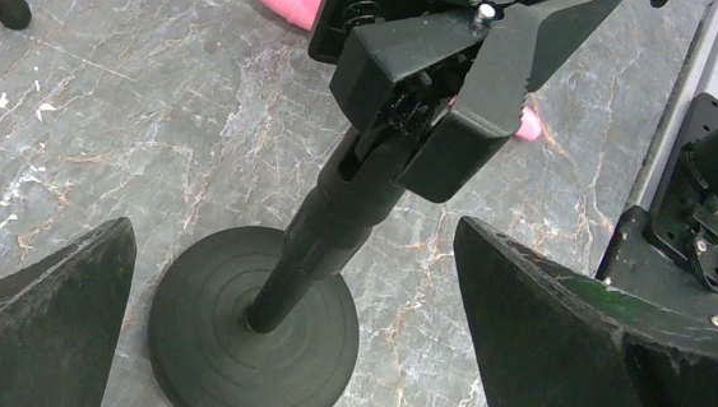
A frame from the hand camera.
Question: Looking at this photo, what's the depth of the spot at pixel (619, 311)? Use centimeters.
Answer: 9.1 centimeters

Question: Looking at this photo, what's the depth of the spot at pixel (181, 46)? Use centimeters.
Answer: 35.9 centimeters

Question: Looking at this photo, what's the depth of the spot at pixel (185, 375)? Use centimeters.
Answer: 25.8 centimeters

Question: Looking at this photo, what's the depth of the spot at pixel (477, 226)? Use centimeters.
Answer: 14.0 centimeters

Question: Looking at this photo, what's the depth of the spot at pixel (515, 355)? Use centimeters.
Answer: 11.4 centimeters

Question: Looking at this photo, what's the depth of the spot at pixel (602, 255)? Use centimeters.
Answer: 40.2 centimeters

